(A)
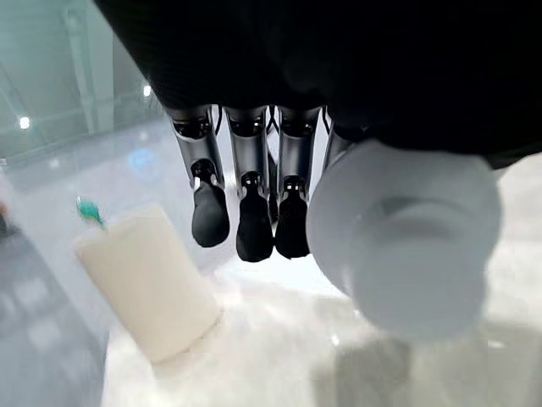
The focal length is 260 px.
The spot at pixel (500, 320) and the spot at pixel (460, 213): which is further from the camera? The spot at pixel (500, 320).
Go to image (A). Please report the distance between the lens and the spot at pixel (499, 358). 111 mm.
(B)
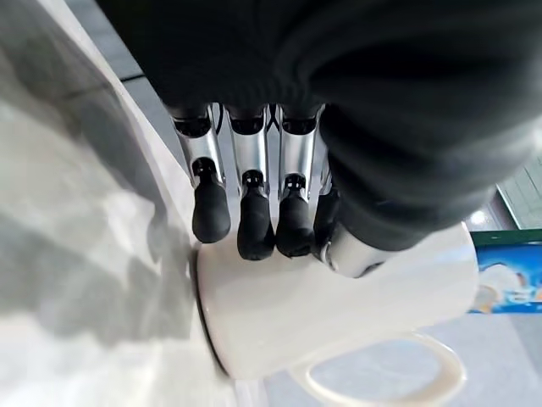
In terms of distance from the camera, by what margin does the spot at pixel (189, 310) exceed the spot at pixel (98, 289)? 60 mm.
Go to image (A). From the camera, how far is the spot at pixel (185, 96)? 80 mm.
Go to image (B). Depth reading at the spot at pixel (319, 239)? 116 mm.
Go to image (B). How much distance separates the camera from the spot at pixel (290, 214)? 125 mm.
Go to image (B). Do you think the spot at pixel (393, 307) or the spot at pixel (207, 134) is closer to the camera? The spot at pixel (207, 134).
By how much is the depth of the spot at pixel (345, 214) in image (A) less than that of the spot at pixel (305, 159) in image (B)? 51 mm.
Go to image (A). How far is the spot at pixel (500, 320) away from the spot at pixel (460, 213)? 105 mm.
